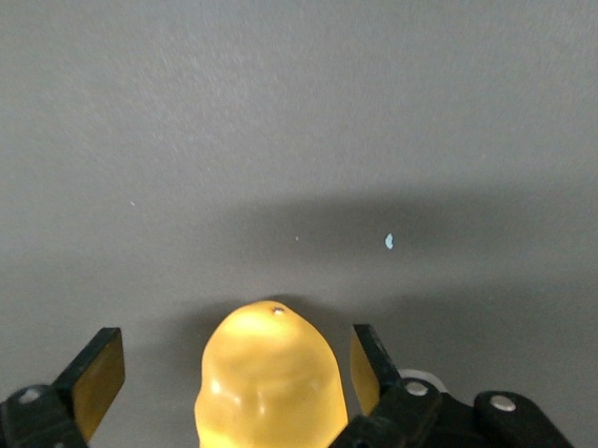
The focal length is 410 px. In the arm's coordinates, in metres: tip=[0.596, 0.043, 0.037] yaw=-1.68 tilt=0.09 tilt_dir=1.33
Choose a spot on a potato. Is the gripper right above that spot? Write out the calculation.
Potato: pixel (266, 380)
Going straight down, the gripper lands at: (239, 350)
Offset right in the image ≈ 0.012 m
Offset up in the image ≈ -0.009 m
Image right, in the arm's axes = (cos(yaw), sin(yaw)) = (cos(-1.68), sin(-1.68)) = (-0.109, -0.994)
Image up, in the arm's axes = (-sin(yaw), cos(yaw)) = (0.994, -0.109)
Move = offset right × image right + offset up × image up = 0.012 × (-0.109, -0.994) + (-0.009) × (0.994, -0.109) = (-0.010, -0.011) m
New position = tip + move = (0.596, 0.043) + (-0.010, -0.011) = (0.586, 0.032) m
Length of the move = √((-0.010)² + (-0.011)²) = 0.015 m
Lined up (within 0.02 m)? 0.015 < 0.02, so yes
